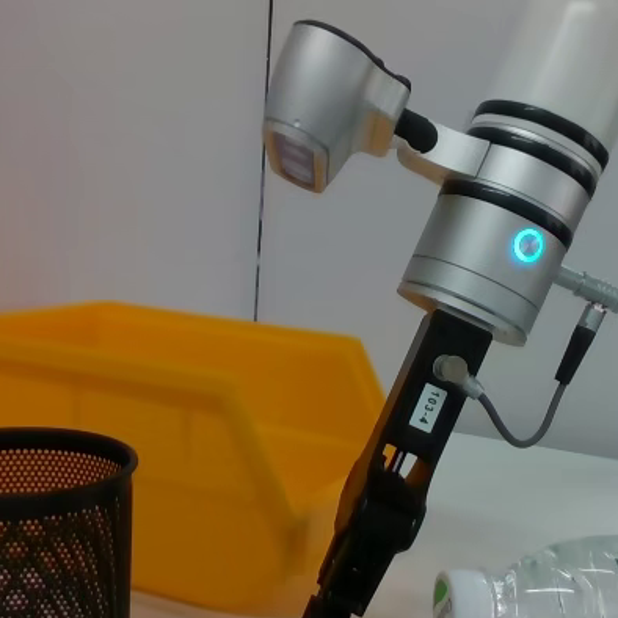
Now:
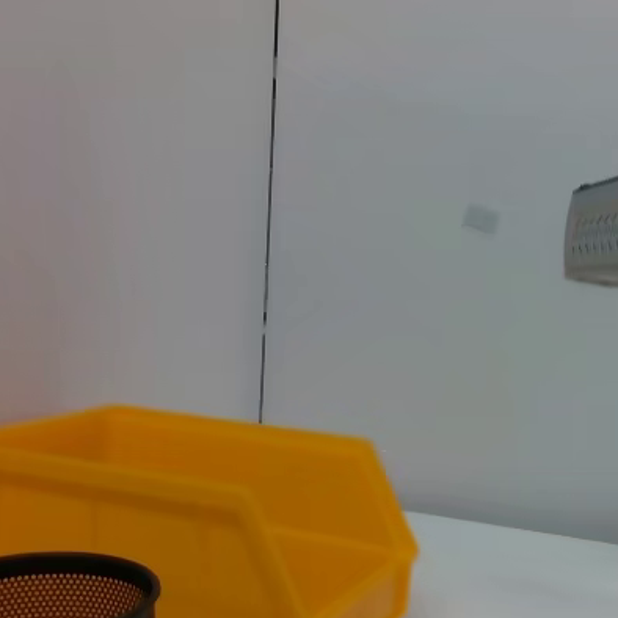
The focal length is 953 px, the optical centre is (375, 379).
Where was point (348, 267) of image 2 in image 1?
[345, 171]
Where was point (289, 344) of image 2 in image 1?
[284, 250]
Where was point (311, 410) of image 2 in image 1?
[305, 318]
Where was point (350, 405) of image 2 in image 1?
[345, 313]
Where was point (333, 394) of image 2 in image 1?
[327, 302]
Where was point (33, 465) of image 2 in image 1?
[16, 349]
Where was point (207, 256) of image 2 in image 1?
[199, 155]
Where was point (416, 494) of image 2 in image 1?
hidden
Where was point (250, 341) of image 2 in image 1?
[244, 246]
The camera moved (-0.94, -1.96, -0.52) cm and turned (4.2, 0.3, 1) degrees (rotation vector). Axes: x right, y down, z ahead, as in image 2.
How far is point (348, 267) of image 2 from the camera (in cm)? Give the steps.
Same point in image 1: (345, 171)
Lens distortion: small
Without the rotation = (345, 171) rotated by (-4.2, -0.3, -1) degrees = (337, 244)
Disparity in y = 244 - 267 = -23 px
Pixels from centre = 244 - 379 = -135 px
Depth = (focal length × move down - pixels from centre × move ahead) / disparity = (953 × (-1.96) - (-135) × (-0.52)) / (-23) = (-1867.88 - 70.2) / (-23) = -1938.08 / (-23) = 84.3 cm
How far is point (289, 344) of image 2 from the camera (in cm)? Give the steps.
Same point in image 1: (284, 250)
Lens distortion: small
Without the rotation = (284, 250) rotated by (-4.2, -0.3, -1) degrees = (278, 322)
Disparity in y = 322 - 344 = -22 px
Pixels from centre = 322 - 379 = -57 px
Depth = (focal length × move down - pixels from centre × move ahead) / disparity = (953 × (-1.96) - (-57) × (-0.52)) / (-22) = (-1867.88 - 29.64) / (-22) = -1897.52 / (-22) = 86.3 cm
